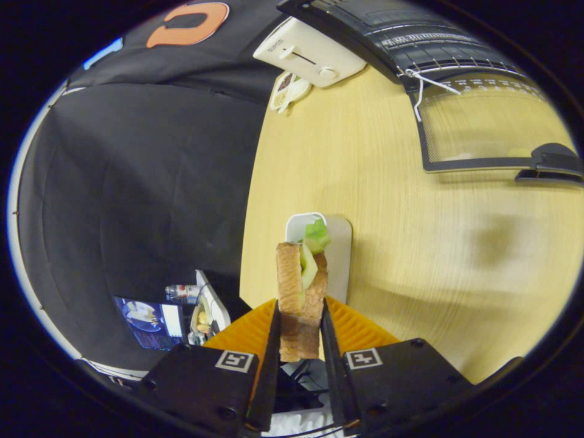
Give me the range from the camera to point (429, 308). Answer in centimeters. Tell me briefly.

Roughly 12.8 centimetres from the viewpoint.

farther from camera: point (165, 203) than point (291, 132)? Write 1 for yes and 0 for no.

1

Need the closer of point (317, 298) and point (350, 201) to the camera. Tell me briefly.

Looks like point (317, 298).

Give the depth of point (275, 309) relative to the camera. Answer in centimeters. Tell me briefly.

Around 12.0 centimetres.

